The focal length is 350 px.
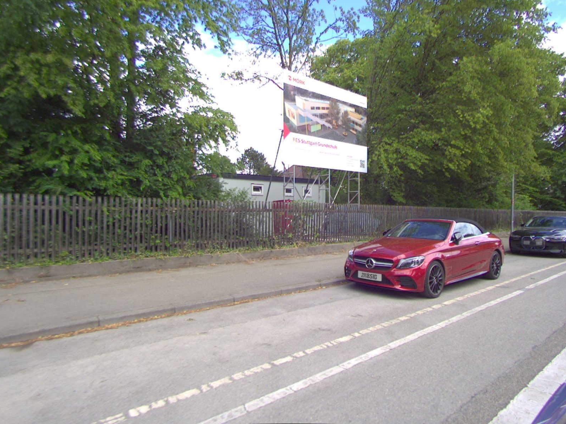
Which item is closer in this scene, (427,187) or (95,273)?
(95,273)

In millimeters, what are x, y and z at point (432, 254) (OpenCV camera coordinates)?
(2664, 731, 6178)

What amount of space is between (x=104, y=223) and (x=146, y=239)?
0.92 meters

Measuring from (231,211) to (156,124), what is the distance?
2630mm

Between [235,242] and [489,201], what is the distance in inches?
691

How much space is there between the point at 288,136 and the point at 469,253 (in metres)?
6.60

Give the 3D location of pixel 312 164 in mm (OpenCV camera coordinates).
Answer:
(1061, -1596, 12286)

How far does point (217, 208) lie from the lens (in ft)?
28.3

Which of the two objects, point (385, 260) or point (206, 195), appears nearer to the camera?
point (385, 260)

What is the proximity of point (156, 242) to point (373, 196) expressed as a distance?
13.5 m

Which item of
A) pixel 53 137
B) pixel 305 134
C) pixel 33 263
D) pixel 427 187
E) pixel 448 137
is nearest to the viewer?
pixel 33 263

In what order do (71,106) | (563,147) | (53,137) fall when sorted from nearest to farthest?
(71,106) → (53,137) → (563,147)

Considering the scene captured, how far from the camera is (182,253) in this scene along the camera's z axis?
804 centimetres

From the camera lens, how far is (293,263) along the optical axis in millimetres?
8932

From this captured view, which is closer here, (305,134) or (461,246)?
(461,246)

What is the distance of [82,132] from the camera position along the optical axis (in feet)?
24.1

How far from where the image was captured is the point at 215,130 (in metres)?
8.37

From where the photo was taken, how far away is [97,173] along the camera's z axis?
728 cm

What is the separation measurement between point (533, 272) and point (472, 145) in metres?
7.55

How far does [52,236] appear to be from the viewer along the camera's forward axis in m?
6.62

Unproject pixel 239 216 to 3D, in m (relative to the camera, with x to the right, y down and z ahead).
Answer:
(-1.18, 0.11, 9.59)

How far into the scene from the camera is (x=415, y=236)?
742 centimetres

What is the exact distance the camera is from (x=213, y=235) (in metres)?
8.59
